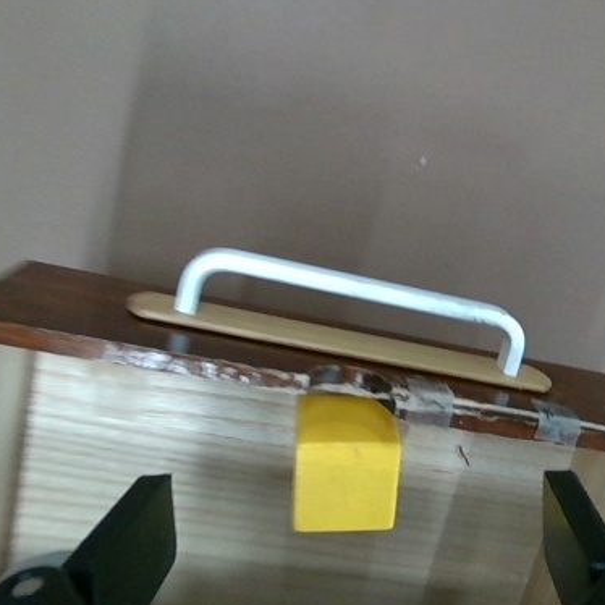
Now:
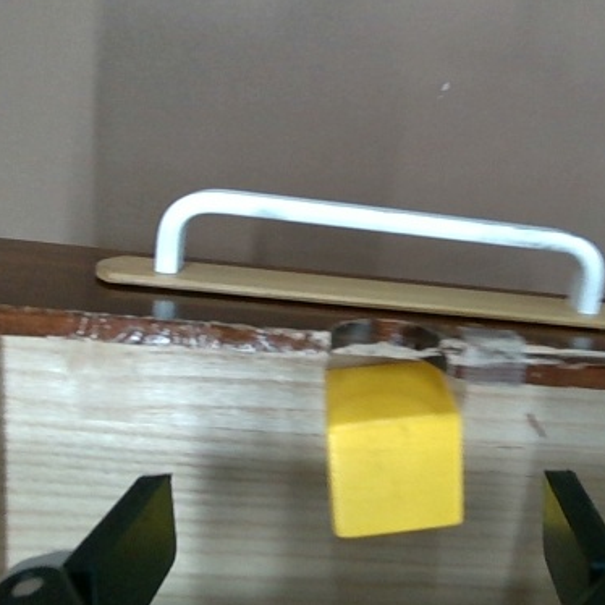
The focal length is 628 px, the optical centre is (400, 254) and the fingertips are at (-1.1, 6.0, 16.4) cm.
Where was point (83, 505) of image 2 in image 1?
[86, 485]
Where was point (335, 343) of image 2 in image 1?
[311, 383]
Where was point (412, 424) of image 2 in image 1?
[363, 448]
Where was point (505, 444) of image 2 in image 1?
[437, 468]
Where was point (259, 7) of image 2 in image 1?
[274, 78]
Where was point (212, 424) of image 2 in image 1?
[201, 430]
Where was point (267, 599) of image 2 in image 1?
[229, 577]
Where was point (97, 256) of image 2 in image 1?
[127, 289]
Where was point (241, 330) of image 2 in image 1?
[241, 368]
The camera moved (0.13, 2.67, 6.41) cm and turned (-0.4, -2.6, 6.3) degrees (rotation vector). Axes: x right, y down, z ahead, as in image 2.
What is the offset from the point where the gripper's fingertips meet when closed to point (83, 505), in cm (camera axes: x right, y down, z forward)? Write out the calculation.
Same point in image 1: (86, 485)
Lens distortion: small
Without the rotation = (86, 485) rotated by (0.4, 2.6, -6.3) degrees = (148, 506)
Disparity in x = 148 - 83 = 65 px
Pixels from centre = 148 - 400 = -252 px
Depth = (focal length · move right - pixels from centre · move ahead) / disparity = (628 · 0.13 - (-252) · 6.41) / 65 = (81.64 - (-1615.32)) / 65 = 1696.96 / 65 = 26.1 cm
Right of the camera ≈ -13.3 cm
Down from the camera ≈ 10.6 cm
From the fingertips = (right, down, depth) - fingertips = (-13.3, 10.6, 26.1) - (-1.1, 6.0, 16.4) = (-12.2, 4.6, 9.7) cm
Would the fingertips close on that exact spot? no
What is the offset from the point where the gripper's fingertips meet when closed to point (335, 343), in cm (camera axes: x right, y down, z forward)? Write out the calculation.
Same point in image 1: (311, 383)
Lens distortion: small
Without the rotation = (311, 383) rotated by (0.4, 2.6, -6.3) degrees = (354, 385)
Disparity in y = 385 - 343 = 42 px
Pixels from centre = 385 - 254 = 131 px
Depth = (focal length · move down - pixels from centre · move ahead) / disparity = (628 · 2.67 - 131 · 6.41) / 42 = (1676.76 - 839.71) / 42 = 837.05 / 42 = 19.9 cm
Right of the camera = (x - centre x) · depth / focal length = (335 - 400) · 19.9 / 628 = -2.1 cm
Down from the camera = (y - centre y) · depth / focal length = (343 - 254) · 19.9 / 628 = 2.8 cm
From the fingertips = (right, down, depth) - fingertips = (-2.1, 2.8, 19.9) - (-1.1, 6.0, 16.4) = (-1.0, -3.2, 3.5) cm
Would the fingertips close on that exact spot? no
